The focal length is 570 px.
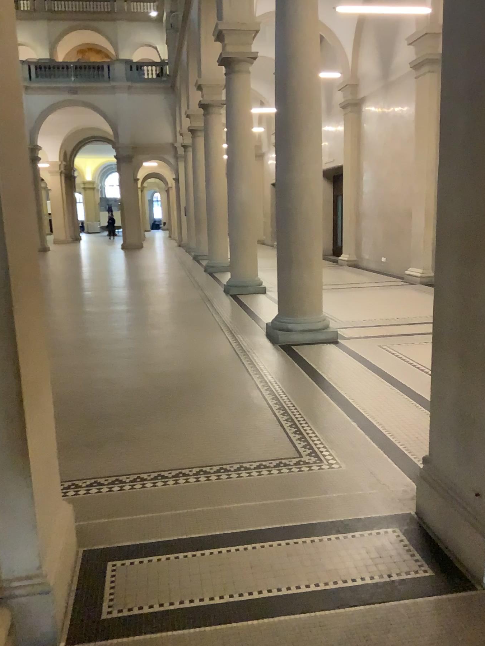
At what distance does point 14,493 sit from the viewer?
6.64 feet

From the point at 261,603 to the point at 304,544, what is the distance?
0.45 metres

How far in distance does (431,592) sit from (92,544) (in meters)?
1.49

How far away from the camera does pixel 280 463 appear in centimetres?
348

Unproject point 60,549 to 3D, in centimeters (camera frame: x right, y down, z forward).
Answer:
(-70, 87, 221)

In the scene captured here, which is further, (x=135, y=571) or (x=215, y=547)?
(x=215, y=547)

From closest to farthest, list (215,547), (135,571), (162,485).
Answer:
1. (135,571)
2. (215,547)
3. (162,485)

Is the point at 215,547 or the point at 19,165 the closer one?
the point at 19,165

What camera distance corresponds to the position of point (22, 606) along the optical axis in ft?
6.63

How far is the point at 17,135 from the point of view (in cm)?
183

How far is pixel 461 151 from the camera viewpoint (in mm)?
2330

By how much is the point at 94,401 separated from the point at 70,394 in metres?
0.28

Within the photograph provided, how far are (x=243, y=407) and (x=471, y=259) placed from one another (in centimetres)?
244

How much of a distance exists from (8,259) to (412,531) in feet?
6.98

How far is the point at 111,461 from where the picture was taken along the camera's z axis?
3571 millimetres

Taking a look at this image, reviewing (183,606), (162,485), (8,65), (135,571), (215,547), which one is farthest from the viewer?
(162,485)

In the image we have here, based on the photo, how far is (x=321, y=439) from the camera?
381 cm

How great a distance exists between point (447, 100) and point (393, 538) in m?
1.93

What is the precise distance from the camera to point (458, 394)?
2506 millimetres

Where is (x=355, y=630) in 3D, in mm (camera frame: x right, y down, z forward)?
(410, 1112, 2078)

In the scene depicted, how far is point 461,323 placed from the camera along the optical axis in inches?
97.5

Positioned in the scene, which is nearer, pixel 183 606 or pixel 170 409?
pixel 183 606

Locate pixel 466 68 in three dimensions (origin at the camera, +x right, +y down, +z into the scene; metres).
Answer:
(0.88, -1.00, 2.23)
